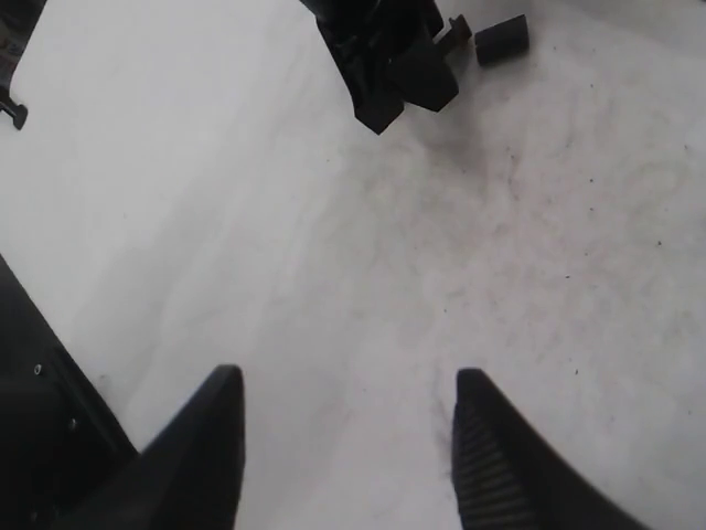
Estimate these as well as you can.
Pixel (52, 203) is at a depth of 51.7 centimetres.
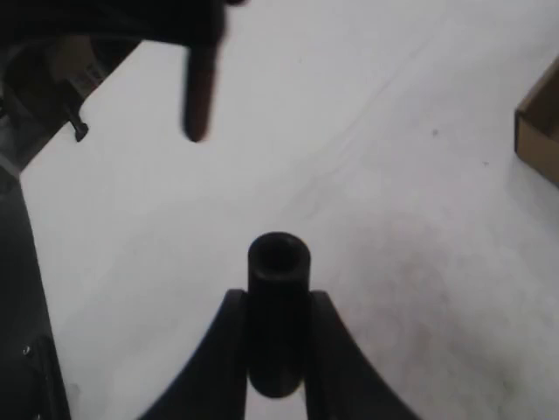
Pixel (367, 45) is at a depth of 41.6 centimetres.
